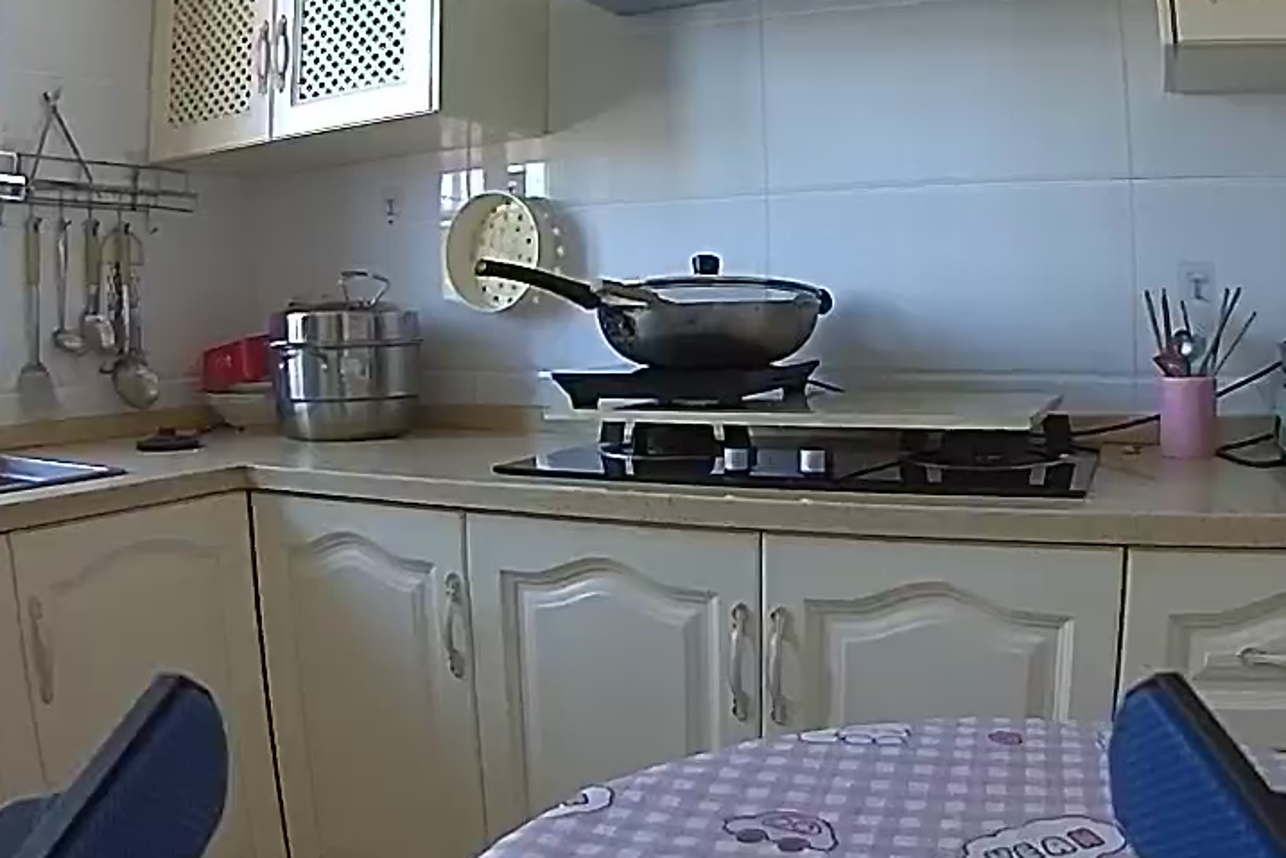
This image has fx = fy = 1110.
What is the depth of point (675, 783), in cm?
65.4
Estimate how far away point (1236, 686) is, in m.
1.000
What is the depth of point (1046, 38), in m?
1.587
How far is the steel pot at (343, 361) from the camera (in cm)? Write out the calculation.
True size ≈ 26.9 cm
Opposite edges: (269, 355), (418, 355)
Size in the image = 418 - 269 = 149 px
Depth = focal length × true size / size in the image = 1110 × 26.9 / 149 = 200.4 cm
